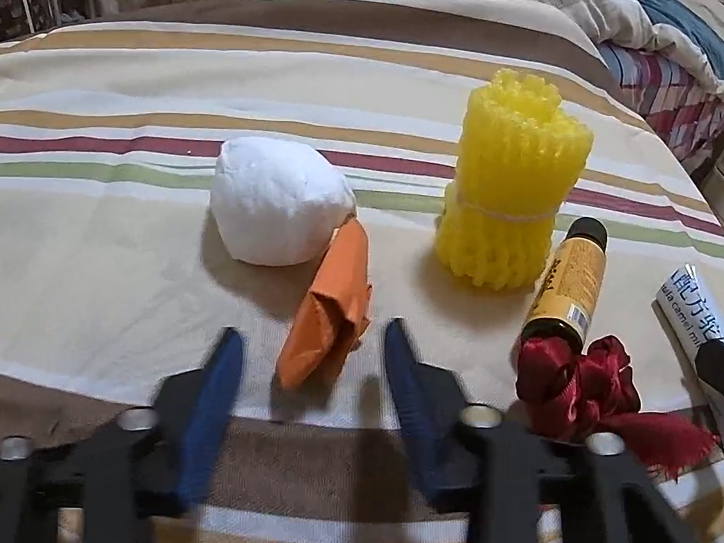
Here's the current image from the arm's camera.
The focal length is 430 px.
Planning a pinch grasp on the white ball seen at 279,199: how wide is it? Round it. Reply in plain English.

I'd say 5 centimetres.

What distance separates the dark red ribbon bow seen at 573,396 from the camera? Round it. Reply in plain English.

Estimated at 10 centimetres.

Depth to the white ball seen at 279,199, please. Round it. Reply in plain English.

That's 13 centimetres.

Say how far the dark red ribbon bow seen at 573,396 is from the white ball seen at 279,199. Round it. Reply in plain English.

Straight line: 11 centimetres.

